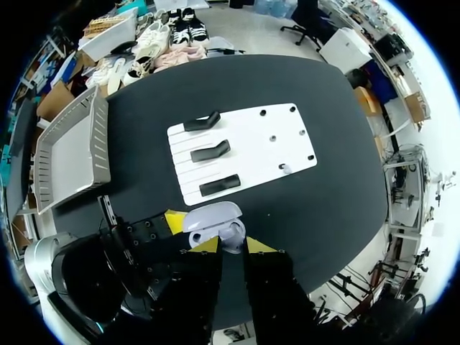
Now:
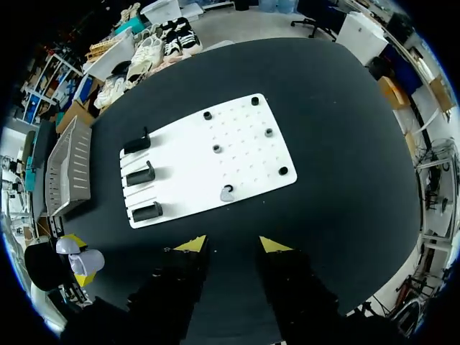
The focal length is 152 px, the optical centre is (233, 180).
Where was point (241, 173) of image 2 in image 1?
[289, 156]
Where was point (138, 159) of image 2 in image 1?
[195, 138]
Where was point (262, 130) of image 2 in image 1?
[299, 130]
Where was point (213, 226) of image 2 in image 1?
[270, 194]
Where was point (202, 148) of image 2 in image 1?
[261, 136]
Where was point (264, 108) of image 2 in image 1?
[297, 115]
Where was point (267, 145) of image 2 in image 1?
[302, 140]
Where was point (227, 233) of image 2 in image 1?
[279, 199]
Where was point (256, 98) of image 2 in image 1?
[294, 107]
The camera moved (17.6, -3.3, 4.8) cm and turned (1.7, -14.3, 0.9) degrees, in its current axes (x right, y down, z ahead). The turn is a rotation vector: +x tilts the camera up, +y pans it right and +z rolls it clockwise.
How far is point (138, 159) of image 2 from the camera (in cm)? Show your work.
In image 1: (195, 138)
Lens distortion: too large to triangulate
Depth ≈ 24.0 cm
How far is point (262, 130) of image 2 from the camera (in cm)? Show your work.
In image 1: (299, 130)
Lens distortion: too large to triangulate
Depth ≈ 22.0 cm
